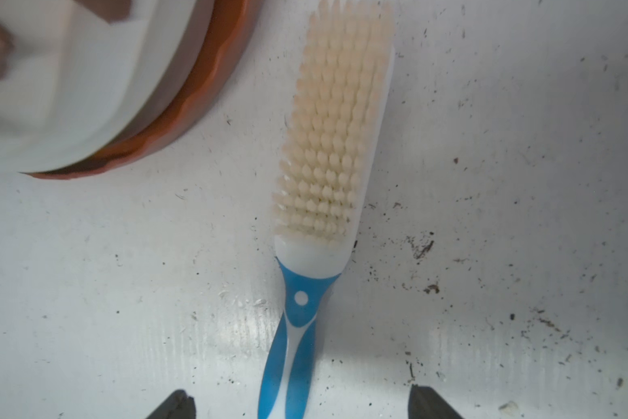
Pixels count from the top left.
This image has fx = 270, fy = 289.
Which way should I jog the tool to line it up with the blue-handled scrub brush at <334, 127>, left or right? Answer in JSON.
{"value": "right"}
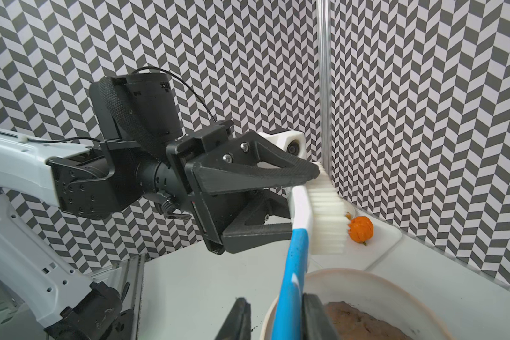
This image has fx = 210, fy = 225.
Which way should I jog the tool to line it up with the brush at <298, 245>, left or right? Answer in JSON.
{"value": "right"}
